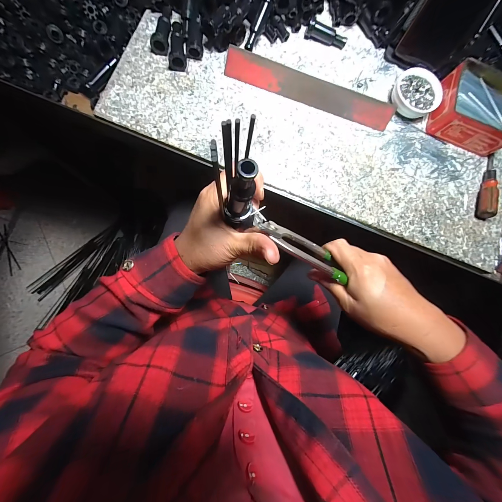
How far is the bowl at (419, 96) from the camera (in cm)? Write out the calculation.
Endpoints: (390, 93), (443, 93)
True size ~ 8.2 cm
Apparent size = 443 - 390 = 53 px
Focal length ~ 230 px
Depth = focal length * true size / apparent size = 230 * 8.2 / 53 = 35.6 cm
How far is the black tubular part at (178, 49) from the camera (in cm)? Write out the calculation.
Endpoints: (177, 21), (177, 71)
True size ~ 7.0 cm
Apparent size = 71 - 21 = 50 px
Depth = focal length * true size / apparent size = 230 * 7.0 / 50 = 32.2 cm
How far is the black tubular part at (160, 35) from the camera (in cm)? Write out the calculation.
Endpoints: (163, 15), (157, 55)
True size ~ 5.6 cm
Apparent size = sqrt((163 - 157)**2 + (55 - 15)**2) = 40 px
Depth = focal length * true size / apparent size = 230 * 5.6 / 40 = 32.2 cm
